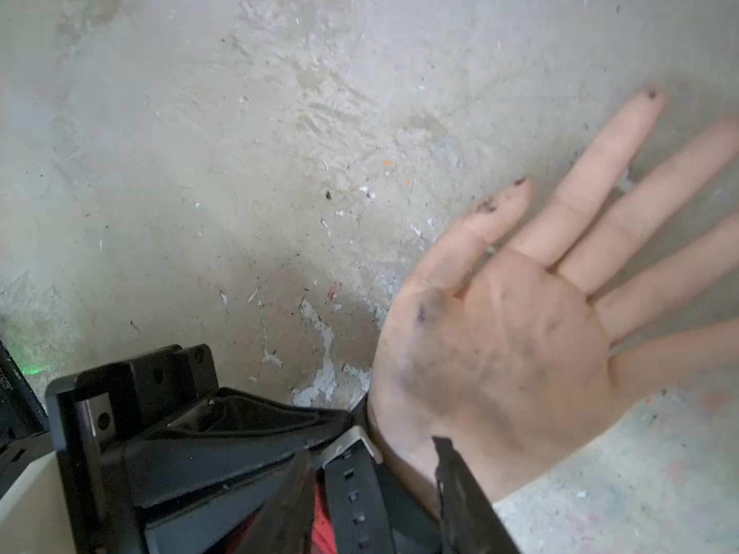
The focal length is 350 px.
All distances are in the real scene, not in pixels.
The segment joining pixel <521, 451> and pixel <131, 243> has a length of 12 inches.
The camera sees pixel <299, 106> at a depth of 9 inches.
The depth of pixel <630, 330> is 5 inches.
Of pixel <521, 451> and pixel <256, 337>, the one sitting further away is pixel <256, 337>.
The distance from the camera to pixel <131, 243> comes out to 11 inches.
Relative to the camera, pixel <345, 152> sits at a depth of 9 inches.
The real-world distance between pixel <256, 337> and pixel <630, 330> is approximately 8 inches.
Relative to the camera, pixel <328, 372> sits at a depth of 9 inches.
